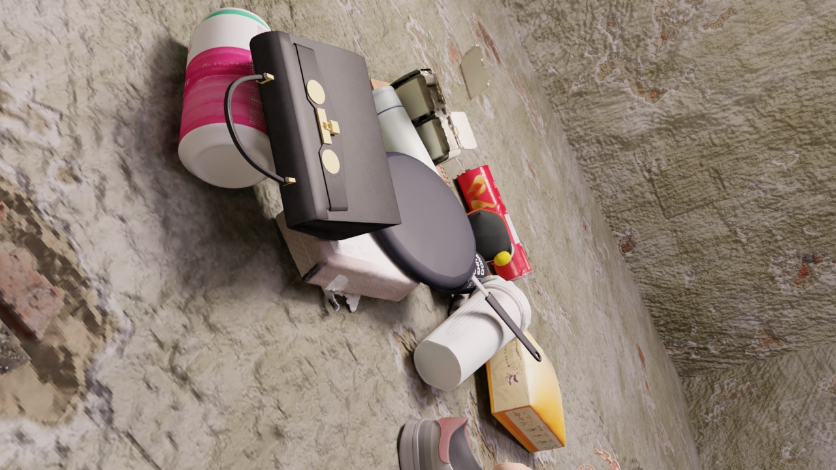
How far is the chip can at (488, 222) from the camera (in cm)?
117.9
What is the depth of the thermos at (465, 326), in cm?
83.9
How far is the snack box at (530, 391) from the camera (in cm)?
97.3
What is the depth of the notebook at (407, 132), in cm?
102.3
